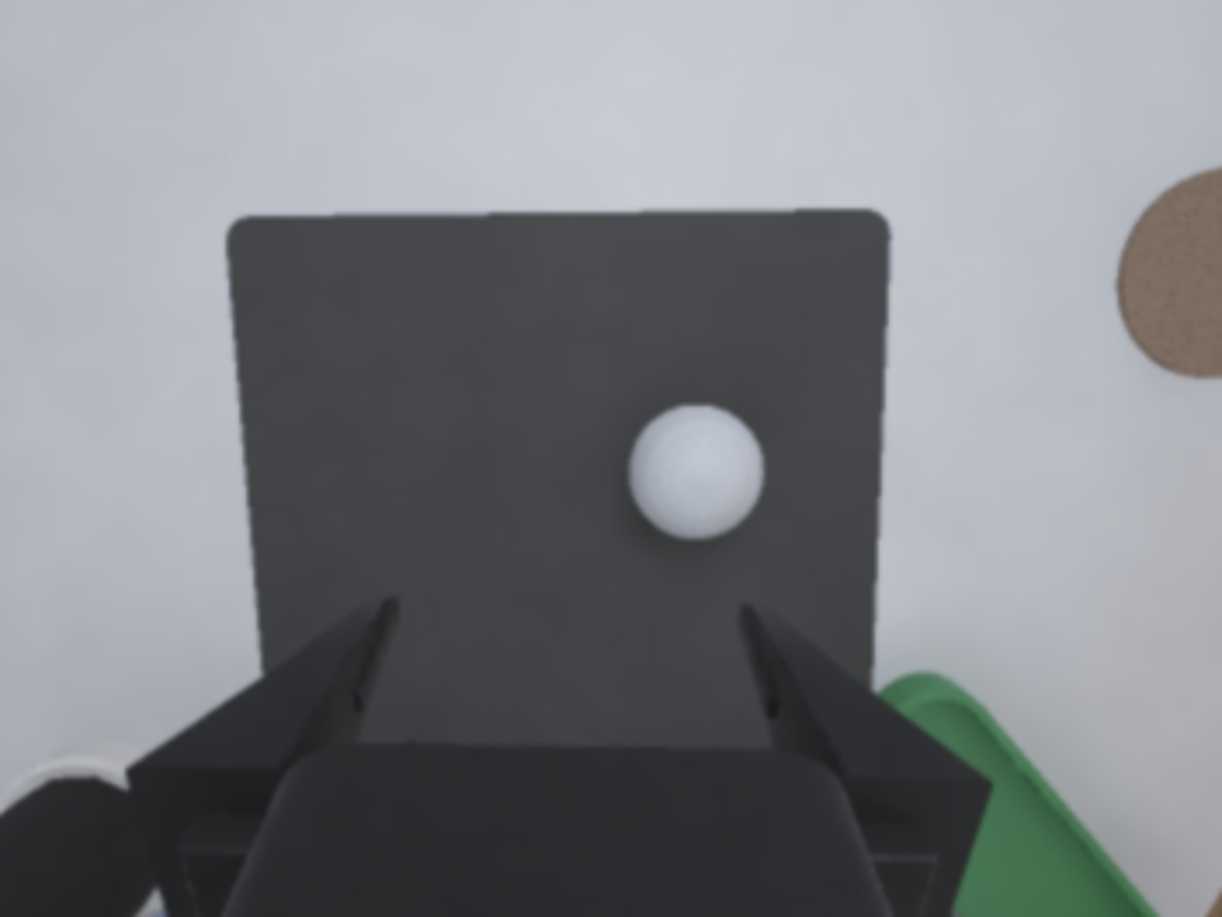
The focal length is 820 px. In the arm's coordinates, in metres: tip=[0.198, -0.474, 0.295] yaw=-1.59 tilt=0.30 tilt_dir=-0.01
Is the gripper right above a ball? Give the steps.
Ball: pixel (696, 470)
Spot straight below the gripper: (575, 474)
Offset right in the image ≈ 0.048 m
Offset up in the image ≈ 0.009 m
Image right, in the arm's axes = (cos(yaw), sin(yaw)) = (cos(-1.59), sin(-1.59)) = (-0.019, -1.000)
Image up, in the arm's axes = (-sin(yaw), cos(yaw)) = (1.000, -0.019)
Move = offset right × image right + offset up × image up = 0.048 × (-0.019, -1.000) + 0.009 × (1.000, -0.019) = (0.008, -0.048) m
Goal = tip + move = (0.198, -0.474) + (0.008, -0.048) = (0.206, -0.522) m
Length of the move = √(0.008² + (-0.048)²) = 0.049 m
Lined up (within 0.02 m)? 0.049 ≥ 0.02, so no
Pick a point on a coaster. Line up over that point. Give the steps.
Coaster: pixel (1220, 272)
Spot straight below the gripper: (575, 474)
Offset right in the image ≈ 0.287 m
Offset up in the image ≈ 0.099 m
Image right, in the arm's axes = (cos(yaw), sin(yaw)) = (cos(-1.59), sin(-1.59)) = (-0.019, -1.000)
Image up, in the arm's axes = (-sin(yaw), cos(yaw)) = (1.000, -0.019)
Move = offset right × image right + offset up × image up = 0.287 × (-0.019, -1.000) + 0.099 × (1.000, -0.019) = (0.094, -0.289) m
Goal = tip + move = (0.198, -0.474) + (0.094, -0.289) = (0.292, -0.763) m
Length of the move = √(0.094² + (-0.289)²) = 0.304 m
Lined up to begin with (within 0.02 m)? 0.304 ≥ 0.02, so no
